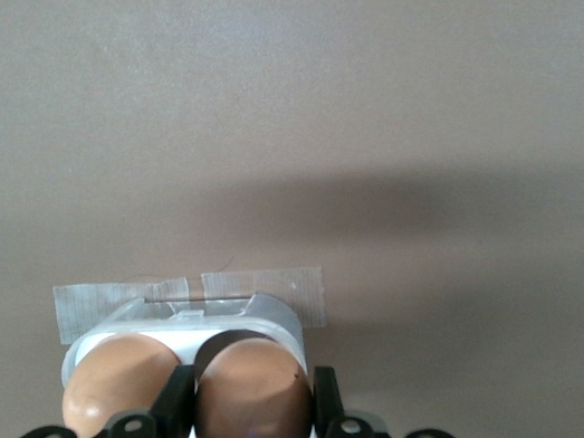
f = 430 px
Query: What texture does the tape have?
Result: A fine woven, cloth-like texture
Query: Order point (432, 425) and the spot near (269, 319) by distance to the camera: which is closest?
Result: The spot near (269, 319).
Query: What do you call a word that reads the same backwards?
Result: A palindrome
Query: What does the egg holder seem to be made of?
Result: Clear or whitish plastic
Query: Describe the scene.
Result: Two brown eggs sit in a pale plastic holder that is taped to a plain grey-brown surface. Black gripper fingers are around one of the eggs at the bottom of the view. The rest of the surface is empty apart from soft shadows.
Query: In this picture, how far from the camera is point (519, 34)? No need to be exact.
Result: 18 centimeters.
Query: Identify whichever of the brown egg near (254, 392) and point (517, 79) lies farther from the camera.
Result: Point (517, 79).
